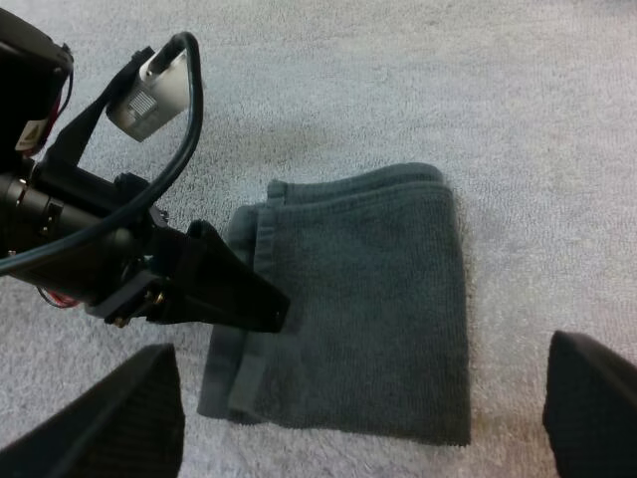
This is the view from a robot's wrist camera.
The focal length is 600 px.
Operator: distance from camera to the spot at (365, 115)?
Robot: 41.8 cm.
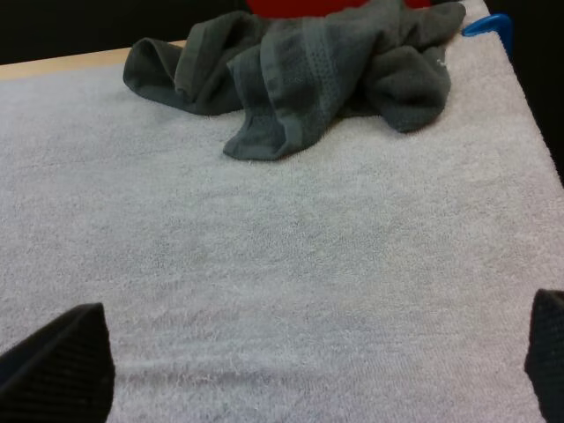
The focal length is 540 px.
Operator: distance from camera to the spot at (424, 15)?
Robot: 57.6 cm.
